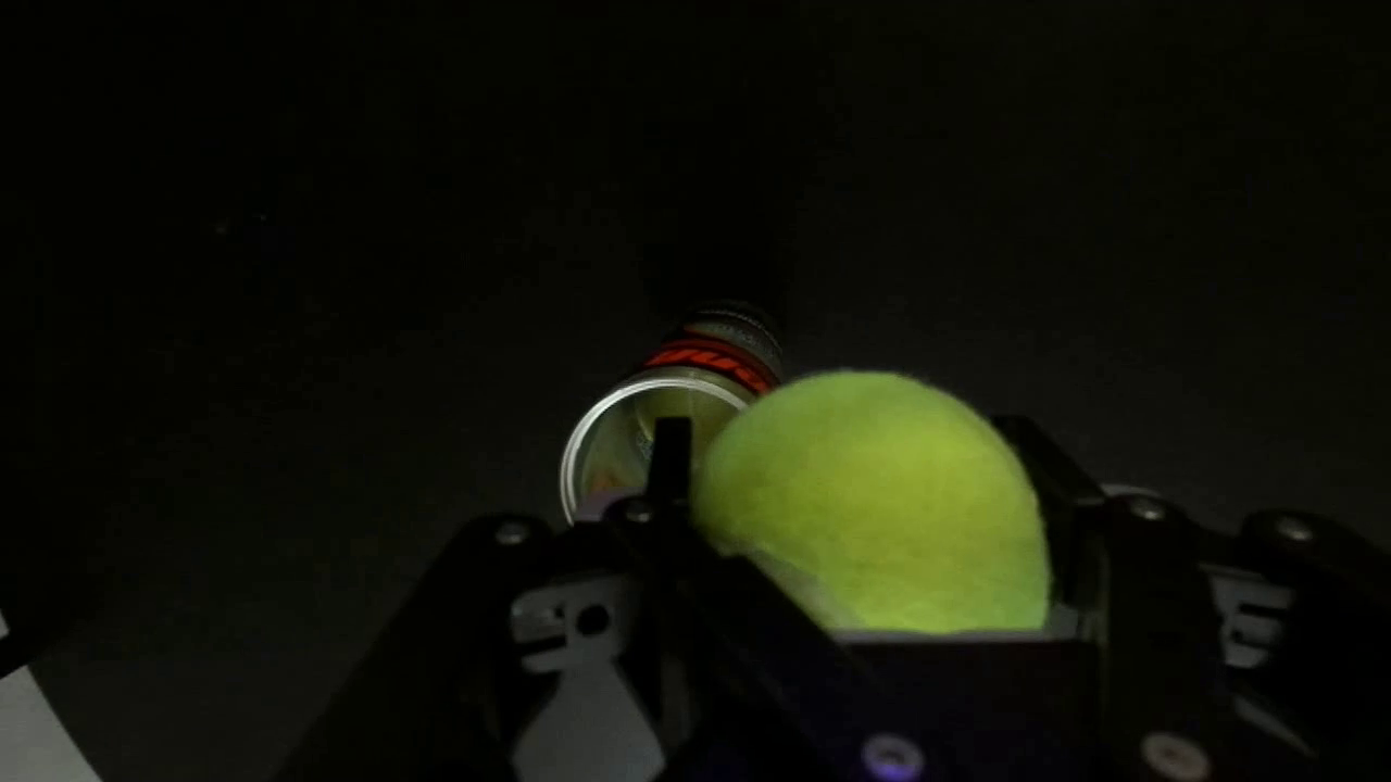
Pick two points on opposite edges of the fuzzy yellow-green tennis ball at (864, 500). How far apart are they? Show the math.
Real size ~ 5.8 cm
Edges: (693, 495), (1035, 506)
Size in the image = sqrt((1035 - 693)**2 + (506 - 495)**2) = 342 px
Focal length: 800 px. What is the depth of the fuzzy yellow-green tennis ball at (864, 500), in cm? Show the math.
Depth = focal length * real size / size in the image = 800 * 5.8 / 342 = 13.6 cm
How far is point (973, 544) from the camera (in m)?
0.128
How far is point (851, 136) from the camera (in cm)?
43.5
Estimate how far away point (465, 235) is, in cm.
47.3
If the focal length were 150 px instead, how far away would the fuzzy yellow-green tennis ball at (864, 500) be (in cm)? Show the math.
Depth = focal length * real size / size in the image = 150 * 5.8 / 342 = 2.5 cm
